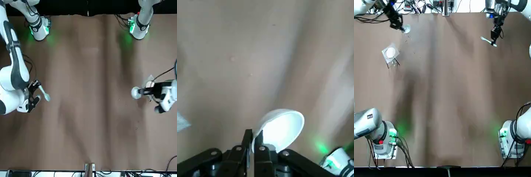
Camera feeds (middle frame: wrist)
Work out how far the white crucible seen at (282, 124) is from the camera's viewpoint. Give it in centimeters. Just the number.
15.9

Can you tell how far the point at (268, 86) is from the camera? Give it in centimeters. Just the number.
46.0

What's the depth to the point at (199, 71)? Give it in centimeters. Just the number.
34.1

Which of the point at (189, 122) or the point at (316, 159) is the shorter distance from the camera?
point at (189, 122)

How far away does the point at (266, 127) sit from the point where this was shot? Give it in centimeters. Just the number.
15.1

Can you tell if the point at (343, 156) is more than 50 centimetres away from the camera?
Yes.

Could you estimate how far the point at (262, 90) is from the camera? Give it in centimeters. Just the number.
45.6

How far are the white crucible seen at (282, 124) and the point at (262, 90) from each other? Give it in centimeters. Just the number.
30.0

